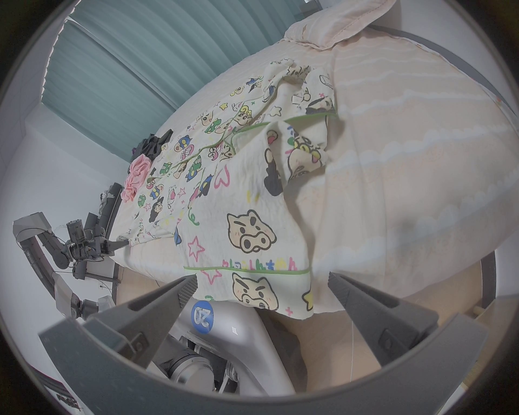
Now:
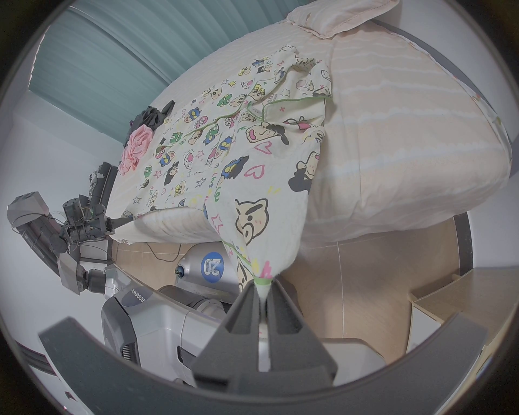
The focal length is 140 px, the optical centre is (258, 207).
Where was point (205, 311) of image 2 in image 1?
[185, 370]
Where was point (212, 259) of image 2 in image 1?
[202, 308]
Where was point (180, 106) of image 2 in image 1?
[177, 134]
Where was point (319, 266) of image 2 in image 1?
[329, 312]
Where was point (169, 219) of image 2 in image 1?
[150, 265]
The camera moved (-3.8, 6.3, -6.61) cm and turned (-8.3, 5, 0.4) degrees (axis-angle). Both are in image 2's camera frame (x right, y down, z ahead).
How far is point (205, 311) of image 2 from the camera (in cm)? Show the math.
Same point in image 1: (185, 370)
Lens distortion: too large to triangulate
Estimated depth ≈ 25.2 cm
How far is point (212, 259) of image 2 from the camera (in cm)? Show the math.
Same point in image 1: (202, 308)
Lens distortion: too large to triangulate
Estimated depth ≈ 41.3 cm
